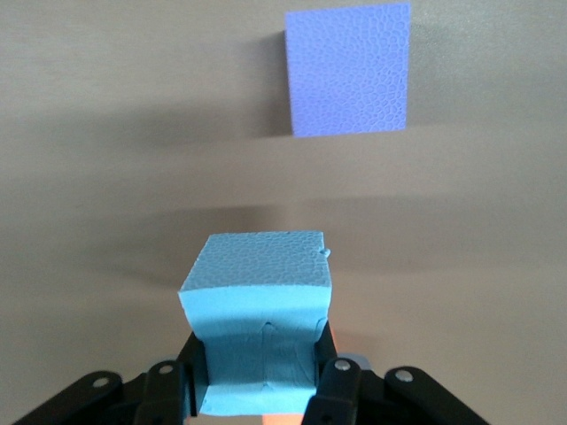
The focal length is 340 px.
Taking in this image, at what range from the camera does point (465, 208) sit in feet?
0.85

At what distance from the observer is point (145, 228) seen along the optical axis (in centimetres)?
26.7

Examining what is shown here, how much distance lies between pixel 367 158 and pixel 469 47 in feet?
0.31

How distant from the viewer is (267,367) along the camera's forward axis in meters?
0.14

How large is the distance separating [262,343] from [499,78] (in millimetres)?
224

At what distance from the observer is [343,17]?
0.519 ft

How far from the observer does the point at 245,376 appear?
14.2cm

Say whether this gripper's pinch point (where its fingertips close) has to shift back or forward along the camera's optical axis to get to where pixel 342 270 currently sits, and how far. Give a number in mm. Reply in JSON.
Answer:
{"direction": "forward", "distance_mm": 117}

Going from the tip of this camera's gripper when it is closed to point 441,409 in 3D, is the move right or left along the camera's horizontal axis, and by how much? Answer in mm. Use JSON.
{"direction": "right", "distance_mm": 53}

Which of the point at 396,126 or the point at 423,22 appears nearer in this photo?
the point at 396,126

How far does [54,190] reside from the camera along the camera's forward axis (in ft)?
0.84

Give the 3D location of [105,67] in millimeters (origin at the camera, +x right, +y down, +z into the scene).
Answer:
(-118, -96, 222)

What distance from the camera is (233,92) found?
0.23 m

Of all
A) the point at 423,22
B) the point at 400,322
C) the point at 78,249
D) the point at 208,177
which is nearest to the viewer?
the point at 423,22

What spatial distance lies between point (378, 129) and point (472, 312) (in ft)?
0.69

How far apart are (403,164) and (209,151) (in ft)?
0.46

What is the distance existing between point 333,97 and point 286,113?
66 millimetres

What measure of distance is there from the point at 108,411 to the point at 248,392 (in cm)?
5.8

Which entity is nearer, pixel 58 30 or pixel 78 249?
pixel 58 30

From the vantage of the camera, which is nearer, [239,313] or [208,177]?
[239,313]

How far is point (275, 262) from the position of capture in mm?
148

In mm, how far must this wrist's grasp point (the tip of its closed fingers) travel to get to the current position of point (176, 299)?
153

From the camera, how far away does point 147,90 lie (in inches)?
8.97

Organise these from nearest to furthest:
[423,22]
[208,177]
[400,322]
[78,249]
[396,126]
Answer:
[396,126] < [423,22] < [208,177] < [78,249] < [400,322]

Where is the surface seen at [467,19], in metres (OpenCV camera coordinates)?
(0.113, -0.121, 0.211)

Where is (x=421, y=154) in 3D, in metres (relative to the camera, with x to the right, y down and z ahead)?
(0.097, -0.042, 0.244)

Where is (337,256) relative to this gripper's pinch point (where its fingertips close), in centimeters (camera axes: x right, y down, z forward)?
(5.3, -2.6, 11.2)
